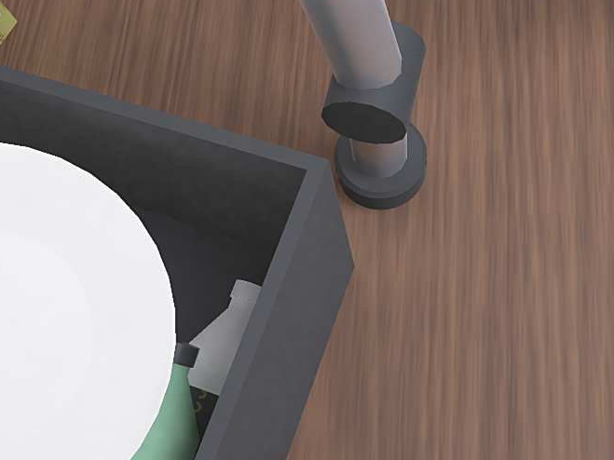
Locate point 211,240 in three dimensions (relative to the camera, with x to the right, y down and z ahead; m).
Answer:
(-0.082, 0.009, 0.649)

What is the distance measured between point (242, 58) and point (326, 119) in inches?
8.92

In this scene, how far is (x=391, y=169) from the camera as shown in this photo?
60.2 cm

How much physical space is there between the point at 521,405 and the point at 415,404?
0.081 m

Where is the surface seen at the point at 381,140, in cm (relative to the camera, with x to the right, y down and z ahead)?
(5.2, -6.2, 52.0)

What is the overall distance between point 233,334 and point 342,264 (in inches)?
3.80

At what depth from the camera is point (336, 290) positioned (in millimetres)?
580

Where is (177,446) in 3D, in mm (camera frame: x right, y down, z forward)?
(-79, 133, 464)

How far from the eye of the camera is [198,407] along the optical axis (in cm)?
53.6

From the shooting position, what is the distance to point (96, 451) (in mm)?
452

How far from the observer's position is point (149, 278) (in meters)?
0.476

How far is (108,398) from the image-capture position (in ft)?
1.527

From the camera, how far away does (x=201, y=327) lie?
2.054 ft

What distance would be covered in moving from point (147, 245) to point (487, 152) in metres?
0.317

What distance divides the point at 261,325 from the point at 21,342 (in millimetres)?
171

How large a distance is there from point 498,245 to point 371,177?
0.392ft

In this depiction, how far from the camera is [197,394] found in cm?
53.9

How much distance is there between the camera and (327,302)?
555 millimetres
